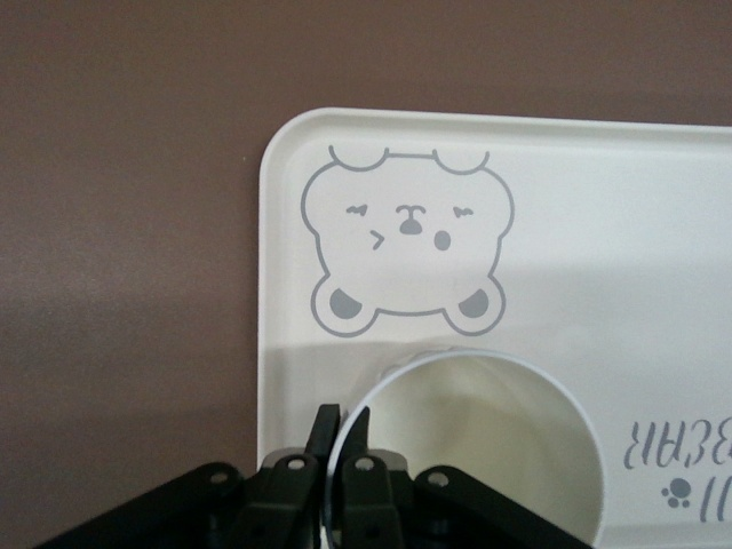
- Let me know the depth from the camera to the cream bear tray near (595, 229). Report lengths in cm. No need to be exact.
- 22 centimetres
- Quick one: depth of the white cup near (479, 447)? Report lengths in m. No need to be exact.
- 0.19 metres
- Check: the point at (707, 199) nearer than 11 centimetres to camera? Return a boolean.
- false
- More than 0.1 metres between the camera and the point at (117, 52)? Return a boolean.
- true
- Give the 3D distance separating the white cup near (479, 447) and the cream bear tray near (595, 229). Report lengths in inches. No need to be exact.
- 5 inches
